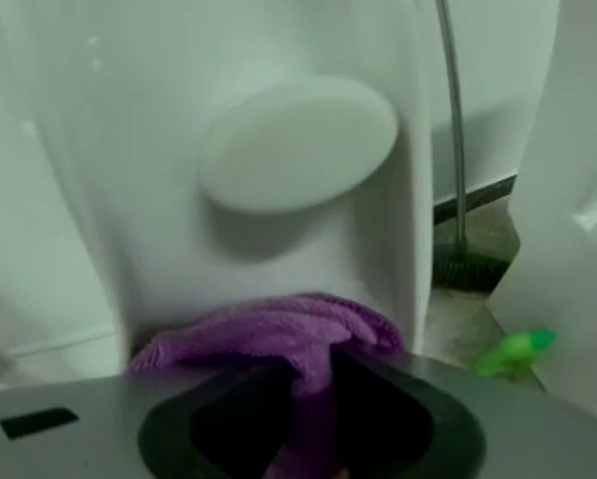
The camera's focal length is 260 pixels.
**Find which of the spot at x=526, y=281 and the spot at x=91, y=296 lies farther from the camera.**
spot at x=526, y=281

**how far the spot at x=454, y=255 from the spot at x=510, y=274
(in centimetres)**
17.9

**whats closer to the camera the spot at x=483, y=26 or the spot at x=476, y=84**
spot at x=483, y=26

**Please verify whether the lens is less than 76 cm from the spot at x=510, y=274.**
Yes.

